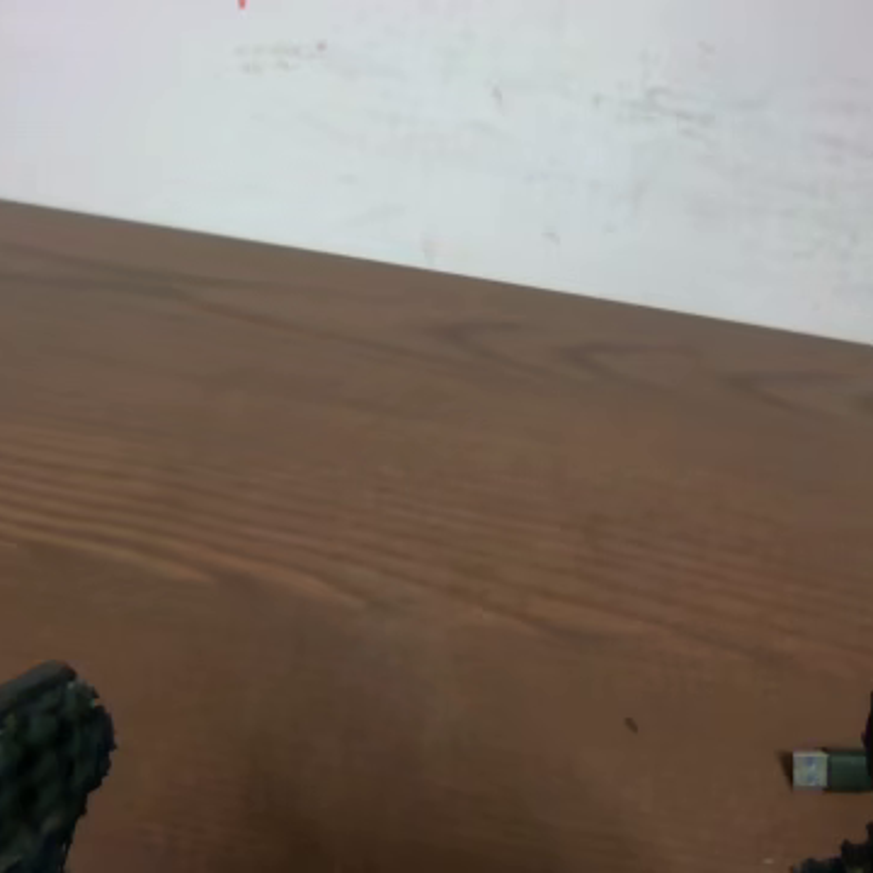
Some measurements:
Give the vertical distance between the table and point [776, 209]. 8.9 centimetres
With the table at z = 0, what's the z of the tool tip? 15.7 centimetres
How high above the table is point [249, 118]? 8.8 centimetres
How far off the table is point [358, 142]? 8.4 centimetres
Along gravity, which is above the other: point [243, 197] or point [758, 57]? point [758, 57]
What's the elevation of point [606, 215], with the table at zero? 6.4 centimetres
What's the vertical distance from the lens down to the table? 23.7 centimetres
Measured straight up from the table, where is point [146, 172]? 3.8 centimetres
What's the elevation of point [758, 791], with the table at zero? 0.0 centimetres
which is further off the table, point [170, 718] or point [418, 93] point [418, 93]
